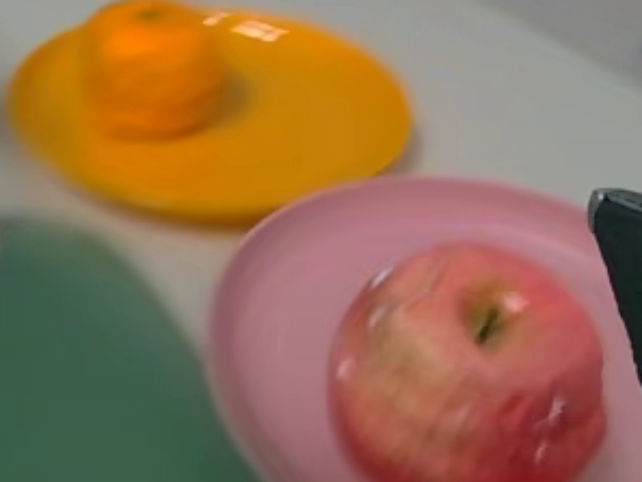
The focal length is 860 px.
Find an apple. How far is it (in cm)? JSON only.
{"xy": [467, 359], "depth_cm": 23.7}
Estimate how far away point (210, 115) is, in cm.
43.2
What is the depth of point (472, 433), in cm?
23.4
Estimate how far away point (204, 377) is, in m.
0.295
